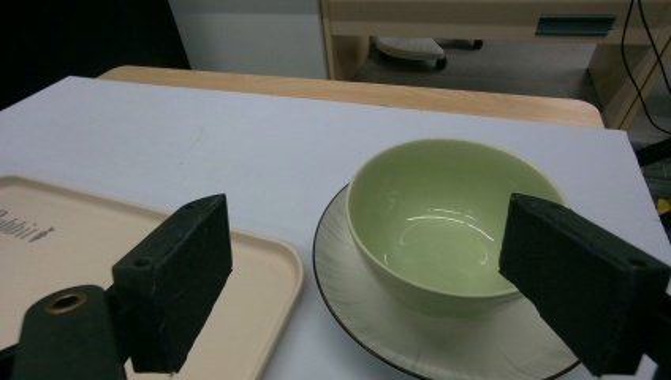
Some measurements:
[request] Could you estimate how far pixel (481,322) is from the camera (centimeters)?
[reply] 21 cm
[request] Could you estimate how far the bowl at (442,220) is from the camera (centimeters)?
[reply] 25 cm
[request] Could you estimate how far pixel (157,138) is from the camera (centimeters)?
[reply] 41 cm
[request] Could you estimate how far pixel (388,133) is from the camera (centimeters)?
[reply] 37 cm
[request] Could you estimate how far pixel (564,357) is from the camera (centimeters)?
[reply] 17 cm
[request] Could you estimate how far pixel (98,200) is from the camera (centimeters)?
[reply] 32 cm
